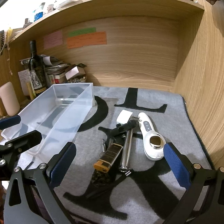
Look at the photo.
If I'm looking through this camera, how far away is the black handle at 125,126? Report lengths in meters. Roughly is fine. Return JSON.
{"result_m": 0.23}
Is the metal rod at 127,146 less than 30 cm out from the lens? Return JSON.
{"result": true}
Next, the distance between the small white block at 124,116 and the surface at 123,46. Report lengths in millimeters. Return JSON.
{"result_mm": 328}
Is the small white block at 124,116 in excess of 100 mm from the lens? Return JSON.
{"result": true}
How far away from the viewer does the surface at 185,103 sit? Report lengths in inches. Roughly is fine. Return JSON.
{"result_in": 12}
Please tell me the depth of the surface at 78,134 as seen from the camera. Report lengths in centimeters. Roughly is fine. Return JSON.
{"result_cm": 25}
